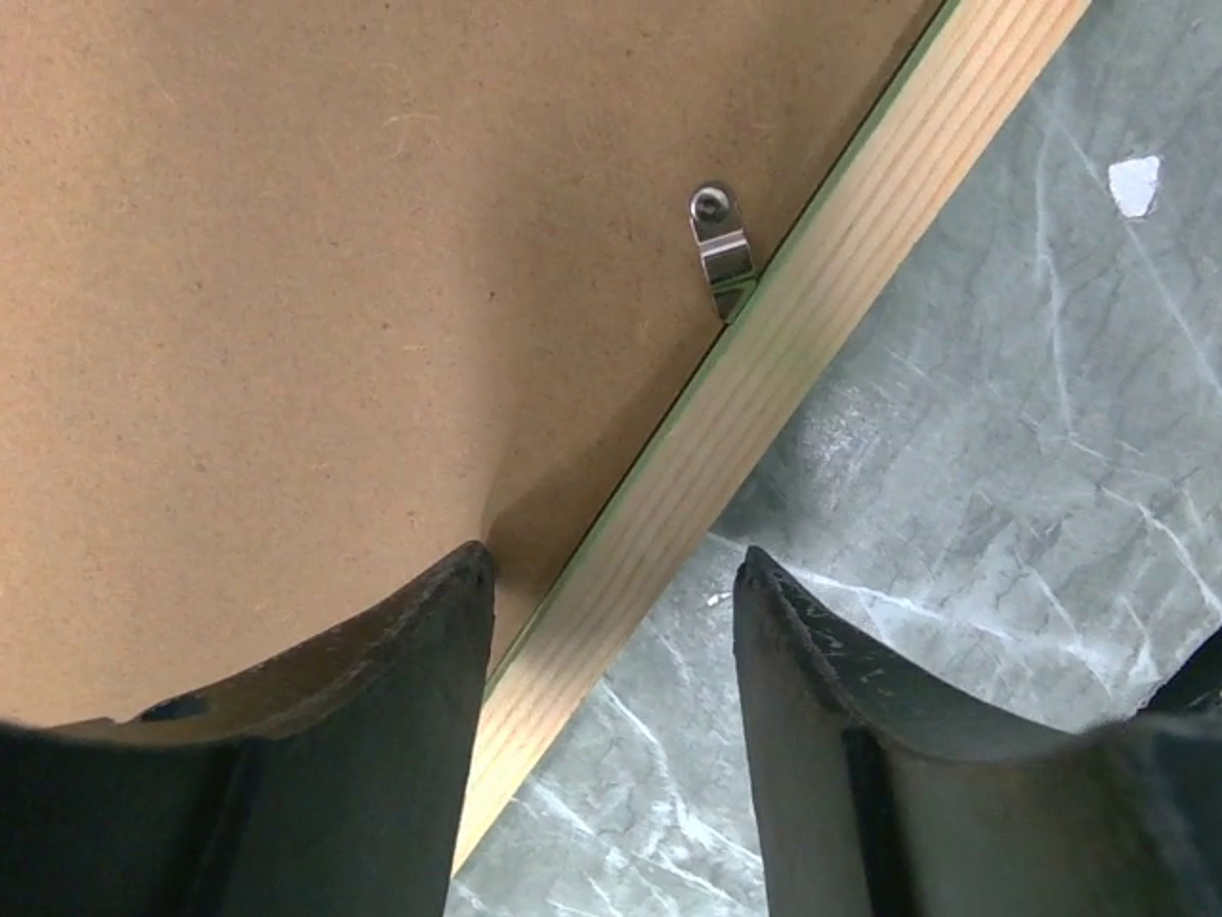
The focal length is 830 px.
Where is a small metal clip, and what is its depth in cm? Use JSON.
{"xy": [713, 209], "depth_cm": 13.1}
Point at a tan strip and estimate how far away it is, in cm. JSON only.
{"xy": [984, 52], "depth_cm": 11.7}
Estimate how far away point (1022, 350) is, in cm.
14.7
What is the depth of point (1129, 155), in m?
0.134
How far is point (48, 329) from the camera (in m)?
0.141
